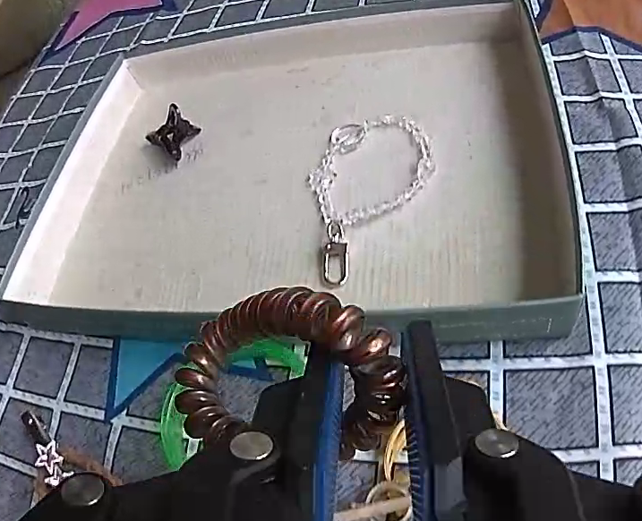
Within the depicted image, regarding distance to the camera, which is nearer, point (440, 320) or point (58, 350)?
point (440, 320)

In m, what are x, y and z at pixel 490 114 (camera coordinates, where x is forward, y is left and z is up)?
(0.290, -0.094, 0.081)

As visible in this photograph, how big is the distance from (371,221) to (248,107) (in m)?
0.130

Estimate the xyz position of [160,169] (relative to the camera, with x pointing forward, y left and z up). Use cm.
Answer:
(33.6, 10.2, 5.6)

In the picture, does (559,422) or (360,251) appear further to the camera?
(360,251)

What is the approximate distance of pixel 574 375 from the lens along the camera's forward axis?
0.203 metres

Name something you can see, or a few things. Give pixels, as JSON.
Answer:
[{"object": "brown coil tie", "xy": [275, 323]}]

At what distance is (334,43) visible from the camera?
1.128 feet

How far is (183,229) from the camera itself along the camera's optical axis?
0.302 meters

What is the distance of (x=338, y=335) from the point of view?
0.110m

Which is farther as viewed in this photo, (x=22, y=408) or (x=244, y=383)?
(x=22, y=408)

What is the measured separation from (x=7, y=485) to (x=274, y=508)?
0.254 meters

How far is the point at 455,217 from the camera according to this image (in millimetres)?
259

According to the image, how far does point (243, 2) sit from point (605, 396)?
1.357 feet

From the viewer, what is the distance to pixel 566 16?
1.044 ft

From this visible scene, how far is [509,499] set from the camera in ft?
0.220

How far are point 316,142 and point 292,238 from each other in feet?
0.216

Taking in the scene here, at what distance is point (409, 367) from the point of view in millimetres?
105
